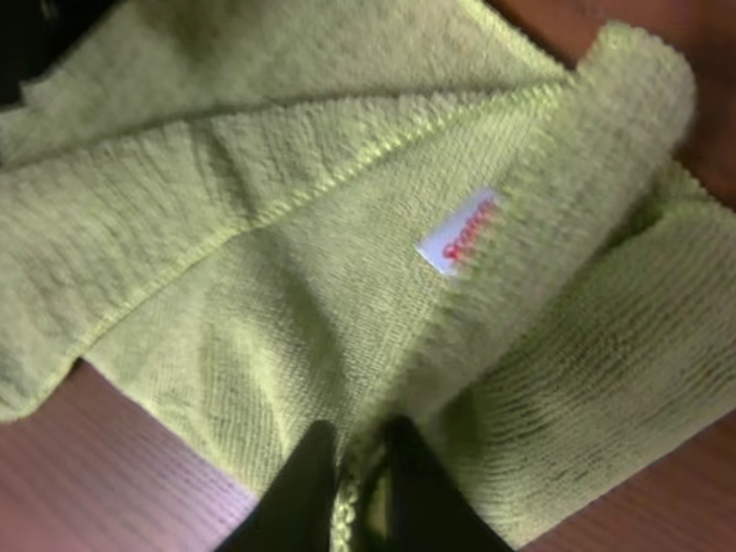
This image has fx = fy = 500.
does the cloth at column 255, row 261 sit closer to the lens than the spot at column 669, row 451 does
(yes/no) no
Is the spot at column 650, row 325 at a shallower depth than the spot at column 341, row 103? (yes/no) yes
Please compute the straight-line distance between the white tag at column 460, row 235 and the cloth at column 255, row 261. 6.3 centimeters
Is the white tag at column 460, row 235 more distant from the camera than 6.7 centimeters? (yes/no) yes
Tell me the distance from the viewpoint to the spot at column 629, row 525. 13.2 centimeters
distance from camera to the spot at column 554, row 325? 12.5 centimeters
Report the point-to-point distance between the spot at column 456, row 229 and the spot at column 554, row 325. 3.5 centimeters
